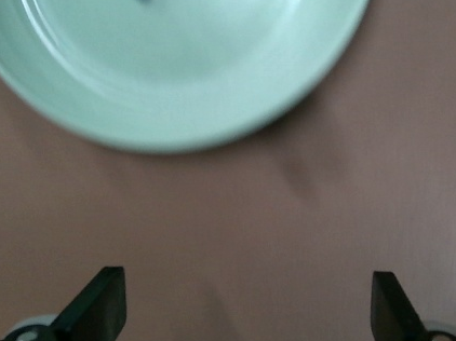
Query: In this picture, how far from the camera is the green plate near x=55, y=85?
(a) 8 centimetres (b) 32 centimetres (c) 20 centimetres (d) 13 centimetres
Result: c
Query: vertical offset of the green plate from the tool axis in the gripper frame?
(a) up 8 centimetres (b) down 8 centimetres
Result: a
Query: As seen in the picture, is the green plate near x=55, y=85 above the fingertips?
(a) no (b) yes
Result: b
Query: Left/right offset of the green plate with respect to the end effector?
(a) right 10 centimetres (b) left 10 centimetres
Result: b
